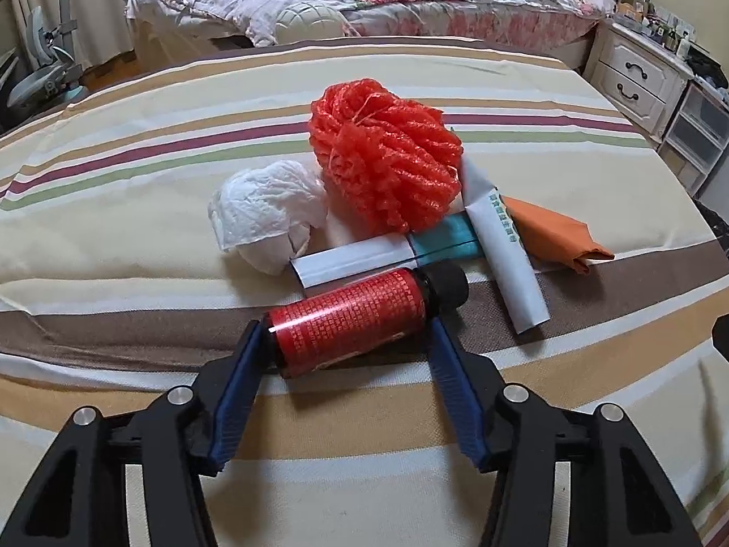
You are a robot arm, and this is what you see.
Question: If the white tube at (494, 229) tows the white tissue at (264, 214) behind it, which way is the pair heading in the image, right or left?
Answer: right

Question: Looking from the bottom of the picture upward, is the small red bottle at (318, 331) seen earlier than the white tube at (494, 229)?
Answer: yes

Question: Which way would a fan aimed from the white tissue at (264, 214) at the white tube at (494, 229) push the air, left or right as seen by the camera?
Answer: right

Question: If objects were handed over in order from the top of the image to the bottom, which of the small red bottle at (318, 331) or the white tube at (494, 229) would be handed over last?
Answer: the small red bottle

